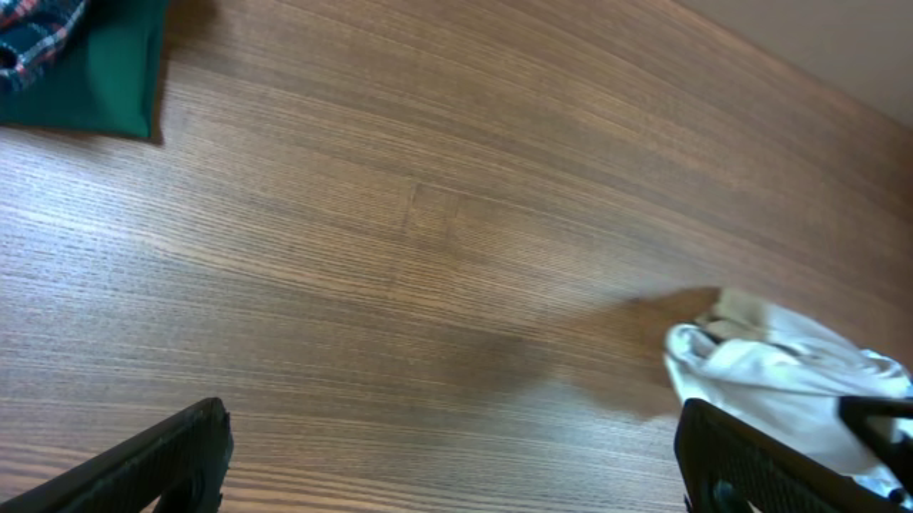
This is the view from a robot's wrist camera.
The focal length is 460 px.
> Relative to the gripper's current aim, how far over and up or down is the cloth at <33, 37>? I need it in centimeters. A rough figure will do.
22 to the left, then 7 up
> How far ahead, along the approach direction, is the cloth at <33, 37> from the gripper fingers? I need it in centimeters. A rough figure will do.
19
